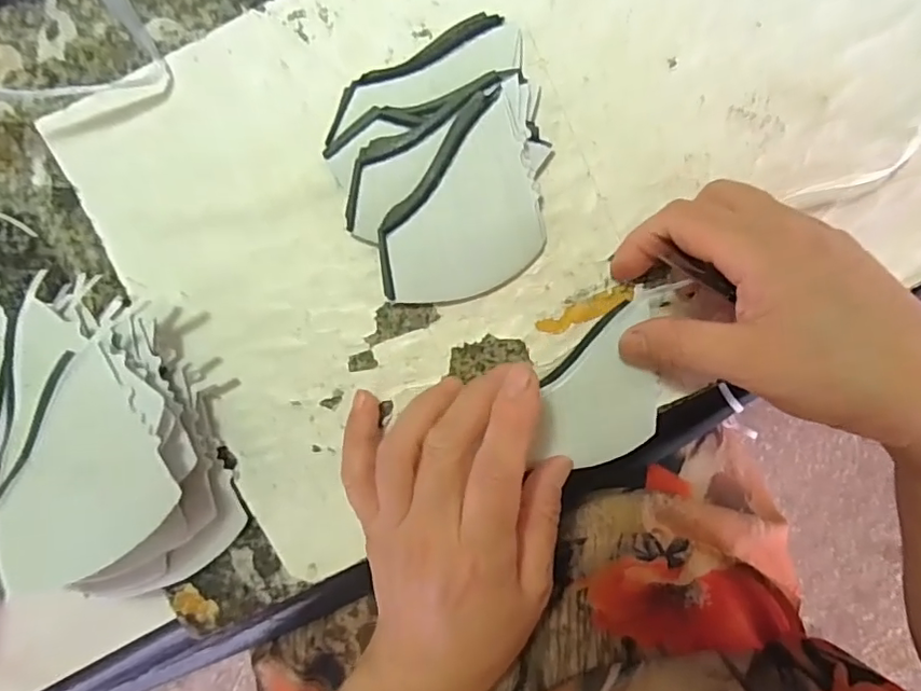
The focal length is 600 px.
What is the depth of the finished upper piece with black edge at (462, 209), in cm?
27.2
